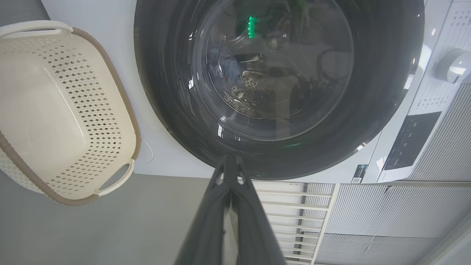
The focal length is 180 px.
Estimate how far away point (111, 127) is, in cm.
44.1
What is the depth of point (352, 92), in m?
0.316
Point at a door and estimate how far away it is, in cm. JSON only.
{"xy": [165, 92], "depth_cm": 34.7}
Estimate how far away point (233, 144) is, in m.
0.402
